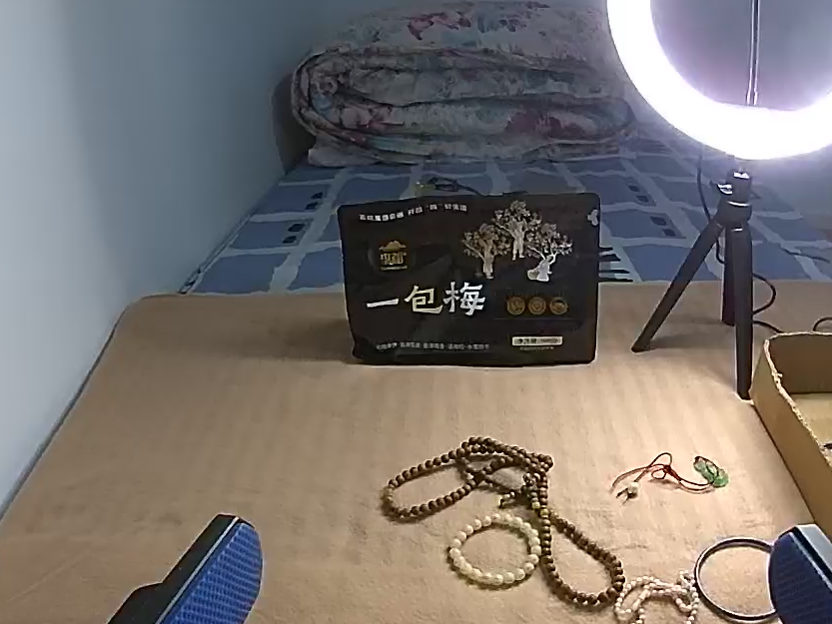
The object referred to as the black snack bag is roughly 23.3 centimetres long.
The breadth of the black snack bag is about 15.7 centimetres.
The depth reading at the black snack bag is 56.5 centimetres.
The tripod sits 52.7 centimetres from the camera.
